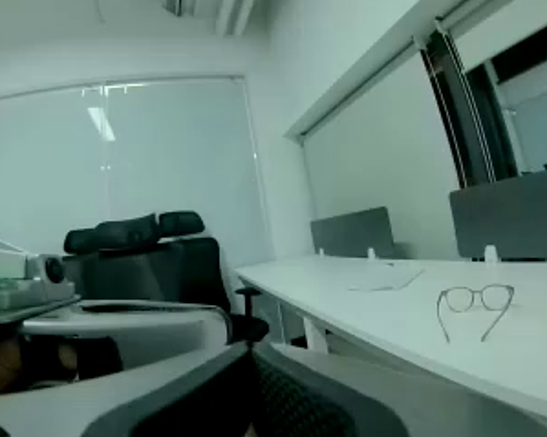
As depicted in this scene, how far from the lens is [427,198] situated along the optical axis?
1.27 metres

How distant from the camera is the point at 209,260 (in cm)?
189.8

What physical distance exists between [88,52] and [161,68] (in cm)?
67.5

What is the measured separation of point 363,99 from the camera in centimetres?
156.8

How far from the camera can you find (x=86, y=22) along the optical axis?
5.888 ft

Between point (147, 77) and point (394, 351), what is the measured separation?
2397 mm

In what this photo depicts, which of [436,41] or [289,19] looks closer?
[436,41]

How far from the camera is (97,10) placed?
66.43 inches

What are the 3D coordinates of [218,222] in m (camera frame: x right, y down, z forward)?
(-0.418, 0.030, 2.074)

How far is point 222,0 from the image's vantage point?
2021mm

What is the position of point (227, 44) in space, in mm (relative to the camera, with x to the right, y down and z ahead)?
(-397, -1584, 2216)

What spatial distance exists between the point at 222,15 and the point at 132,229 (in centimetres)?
195.3

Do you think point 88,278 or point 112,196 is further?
point 112,196

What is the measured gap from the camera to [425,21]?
3.340 feet

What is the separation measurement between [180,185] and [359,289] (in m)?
1.56

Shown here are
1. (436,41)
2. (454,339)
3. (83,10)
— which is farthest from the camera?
(83,10)

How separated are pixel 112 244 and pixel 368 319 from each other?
3.788ft

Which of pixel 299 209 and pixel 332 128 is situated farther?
pixel 299 209

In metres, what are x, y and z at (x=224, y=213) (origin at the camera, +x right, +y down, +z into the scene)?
(-0.379, -0.041, 2.096)

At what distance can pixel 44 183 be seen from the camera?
5.405 feet

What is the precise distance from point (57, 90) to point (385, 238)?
2.57 metres

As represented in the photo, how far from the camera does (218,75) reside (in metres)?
2.17

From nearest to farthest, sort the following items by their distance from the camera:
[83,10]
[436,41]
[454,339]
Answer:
[454,339] → [436,41] → [83,10]
